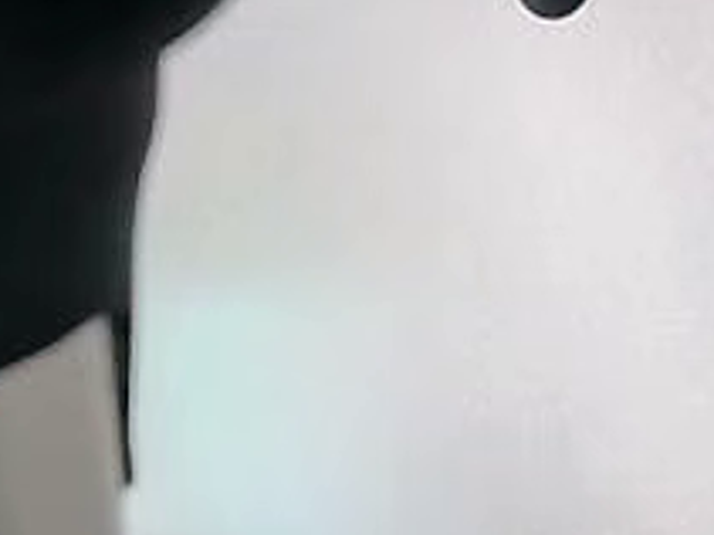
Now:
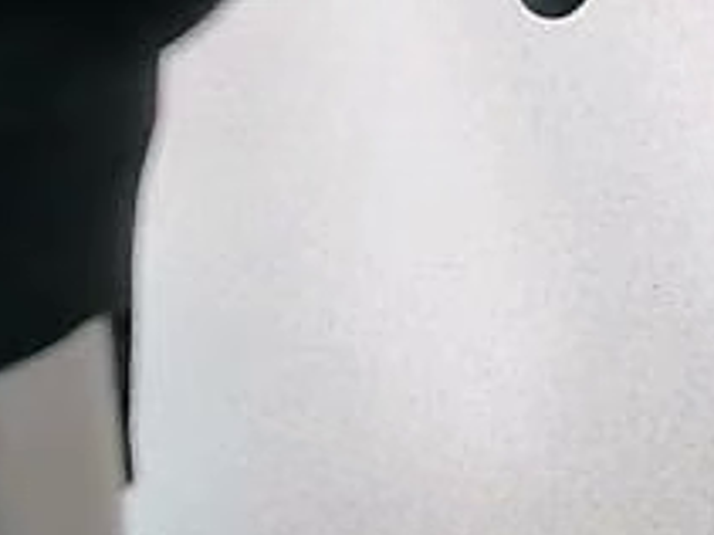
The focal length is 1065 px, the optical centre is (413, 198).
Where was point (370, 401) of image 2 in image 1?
[515, 461]
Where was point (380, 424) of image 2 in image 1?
[525, 481]
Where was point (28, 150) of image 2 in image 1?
on the gripper
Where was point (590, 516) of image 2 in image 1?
out of view
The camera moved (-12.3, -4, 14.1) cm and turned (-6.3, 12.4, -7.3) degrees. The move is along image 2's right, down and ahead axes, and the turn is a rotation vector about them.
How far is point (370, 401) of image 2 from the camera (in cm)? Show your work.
Same point in image 1: (515, 461)
Lens distortion: small
Corrected for the turn = (515, 461) rotated by (6.3, -12.4, 7.3) degrees = (258, 337)
Parallax in x = 258 - 370 = -112 px
Pixels from centre = 258 - 413 = -155 px
Depth = (focal length · move right - pixels from centre · move ahead) / parallax = (1065 · (-12.3) - (-155) · 14.1) / (-112) = (-13099.5 - (-2185.5)) / (-112) = -10914 / (-112) = 97.4 cm
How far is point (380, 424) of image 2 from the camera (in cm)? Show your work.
Same point in image 1: (525, 481)
Lens distortion: small
Corrected for the turn = (525, 481) rotated by (6.3, -12.4, 7.3) degrees = (265, 357)
Parallax in x = 265 - 380 = -115 px
Pixels from centre = 265 - 413 = -148 px
Depth = (focal length · move right - pixels from centre · move ahead) / parallax = (1065 · (-12.3) - (-148) · 14.1) / (-115) = (-13099.5 - (-2086.8)) / (-115) = -11012.7 / (-115) = 95.8 cm
